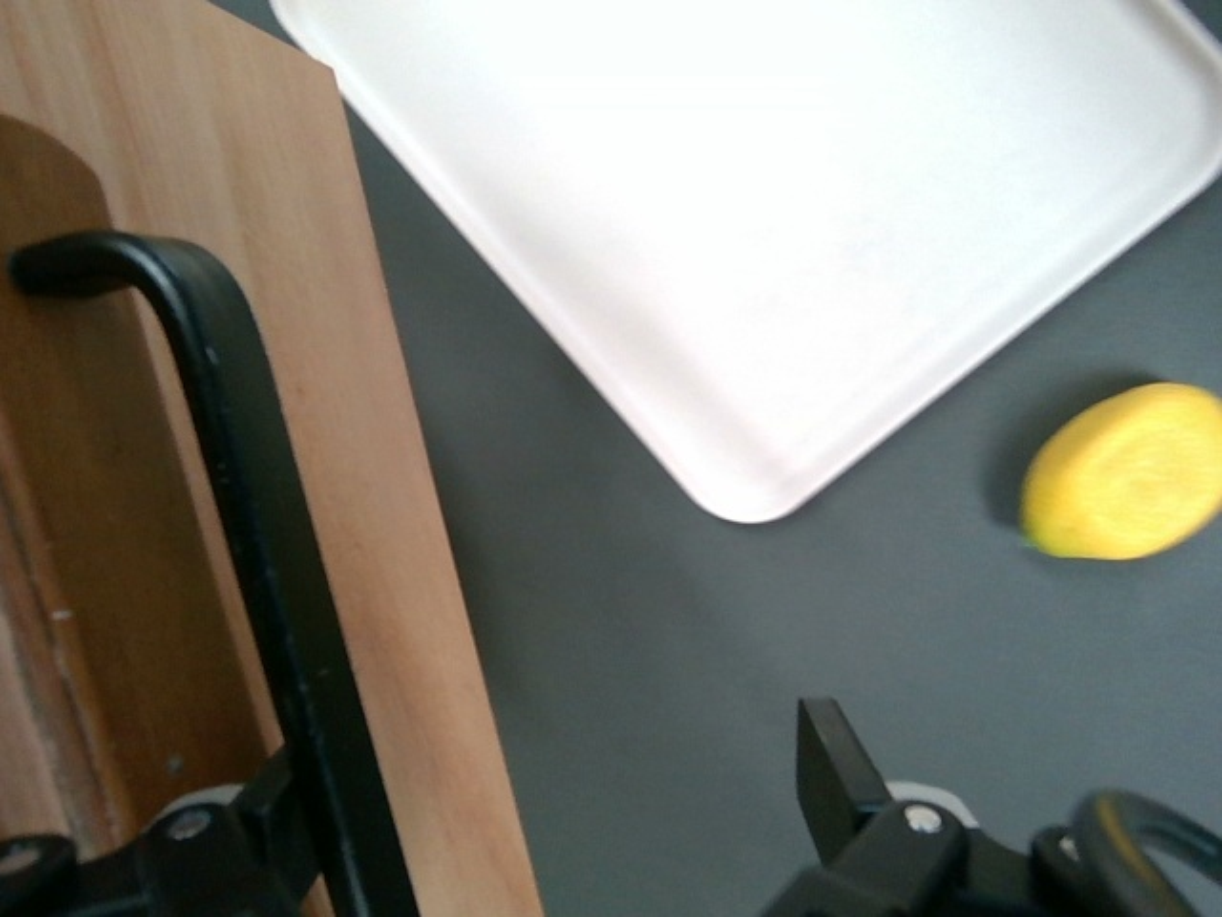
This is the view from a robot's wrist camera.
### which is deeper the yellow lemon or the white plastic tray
The white plastic tray

